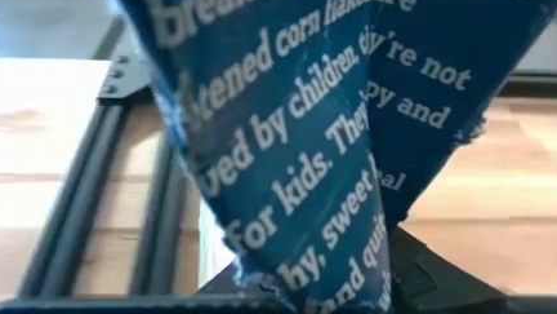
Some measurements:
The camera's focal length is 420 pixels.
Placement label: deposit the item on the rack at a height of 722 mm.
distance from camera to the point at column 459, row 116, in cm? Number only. 9.1
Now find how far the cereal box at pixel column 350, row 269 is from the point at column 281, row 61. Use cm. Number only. 3.2
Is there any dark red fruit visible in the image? No, there is no dark red fruit visible in the image.
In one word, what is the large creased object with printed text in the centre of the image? Packaging
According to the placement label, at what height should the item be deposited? The item should be deposited at a height of 722 mm.
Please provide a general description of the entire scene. A large, creased blue item bearing white lettering fills the centre of the close-up view. Behind it are light-coloured wooden surfaces, with slanted black bars on the left. Dark parts are visible along the bottom edge.
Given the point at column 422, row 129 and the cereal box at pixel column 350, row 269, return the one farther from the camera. point at column 422, row 129
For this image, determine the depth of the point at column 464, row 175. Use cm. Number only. 31.4
